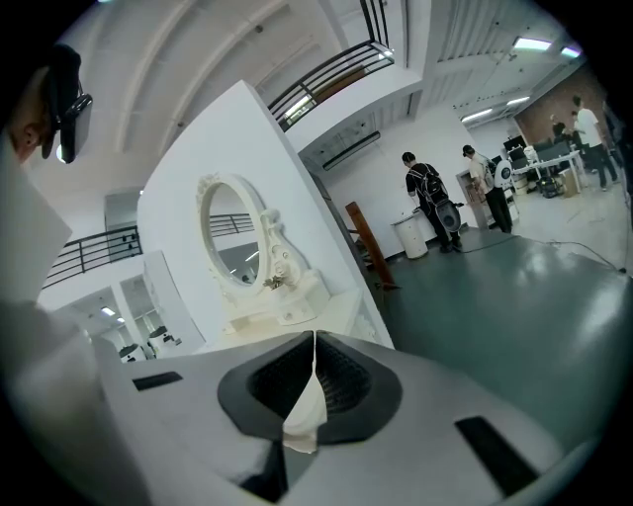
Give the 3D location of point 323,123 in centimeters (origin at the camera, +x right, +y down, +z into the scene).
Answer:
(9.7, -183.5, 167.3)

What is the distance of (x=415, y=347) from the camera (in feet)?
2.818

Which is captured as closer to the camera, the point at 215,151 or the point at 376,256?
the point at 215,151

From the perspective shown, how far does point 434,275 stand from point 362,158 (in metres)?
2.484

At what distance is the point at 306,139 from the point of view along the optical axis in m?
1.808

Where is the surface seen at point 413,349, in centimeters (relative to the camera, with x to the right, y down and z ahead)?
(69.6, 67.9, 85.2)

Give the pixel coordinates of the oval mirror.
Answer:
(232, 231)

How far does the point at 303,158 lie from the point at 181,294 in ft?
8.178

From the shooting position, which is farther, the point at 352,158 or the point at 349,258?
the point at 352,158

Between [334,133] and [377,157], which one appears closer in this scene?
[334,133]

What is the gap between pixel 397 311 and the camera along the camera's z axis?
1.372 meters

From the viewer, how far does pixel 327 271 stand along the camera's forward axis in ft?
1.822

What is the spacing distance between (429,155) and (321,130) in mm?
2201

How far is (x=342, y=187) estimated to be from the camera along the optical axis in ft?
9.423

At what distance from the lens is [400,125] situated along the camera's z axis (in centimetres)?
222.6

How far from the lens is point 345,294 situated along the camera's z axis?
528mm

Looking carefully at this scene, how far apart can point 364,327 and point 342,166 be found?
123.15 inches

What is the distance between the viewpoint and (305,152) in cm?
196.9
